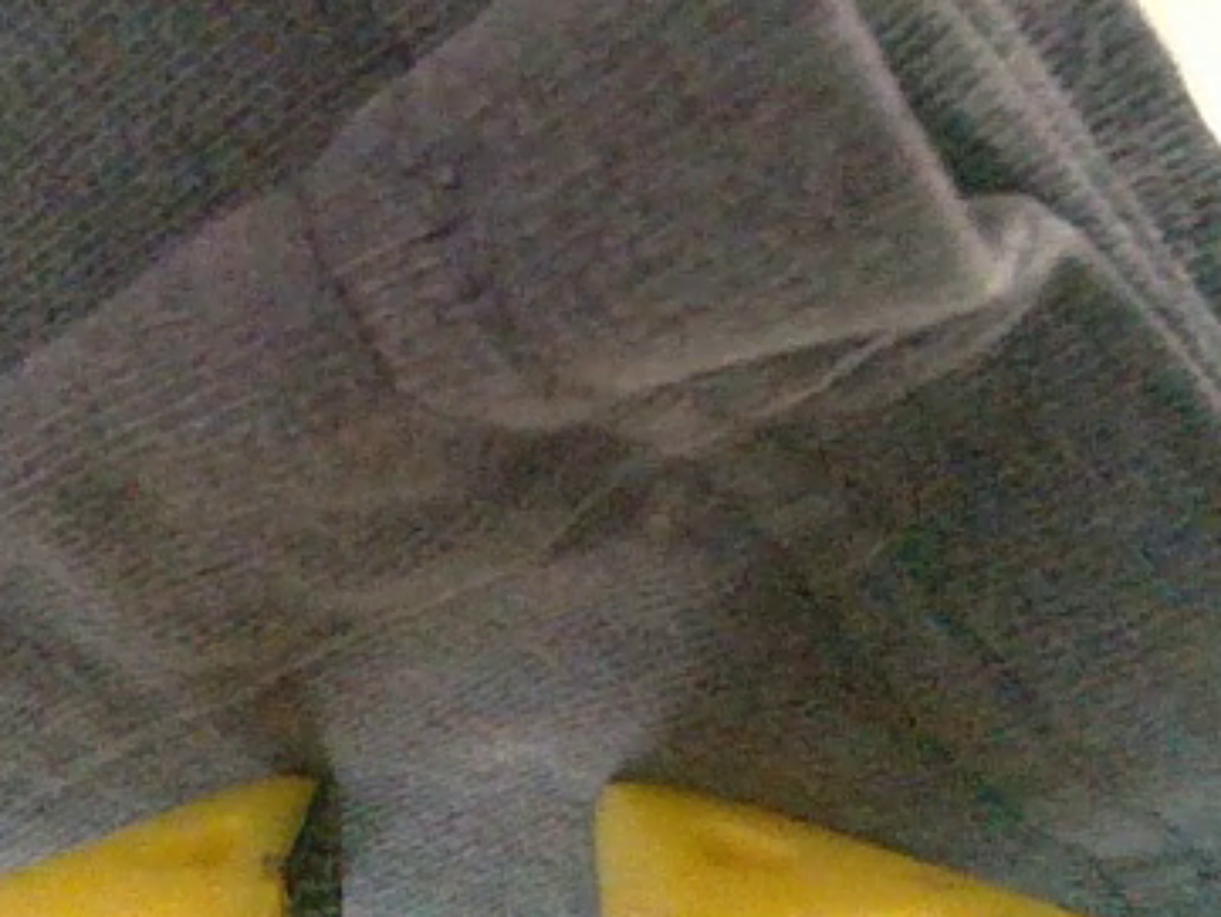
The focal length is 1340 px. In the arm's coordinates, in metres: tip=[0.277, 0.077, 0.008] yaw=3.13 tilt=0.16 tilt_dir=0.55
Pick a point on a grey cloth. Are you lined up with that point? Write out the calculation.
Grey cloth: at (180, 197)
Going straight down, the gripper lands at: (472, 842)
Error right in the picture: about -0.017 m
Error up in the picture: about 0.048 m
Picture right, in the arm's axes = (cos(yaw), sin(yaw)) = (cos(3.13), sin(3.13)) = (-1.000, 0.012)
Picture up, in the arm's axes = (-sin(yaw), cos(yaw)) = (-0.012, -1.000)
Move = error right * picture right + error up * picture up = -0.017 * (-1.000, 0.012) + 0.048 * (-0.012, -1.000) = (0.016, -0.048) m
Target = tip + move = (0.277, 0.077) + (0.016, -0.048) = (0.293, 0.029) m
Distance to move = sqrt(0.016^2 + (-0.048)^2) = 0.051 m
Lined up (within 0.02 m)? 0.051 >= 0.02, so no
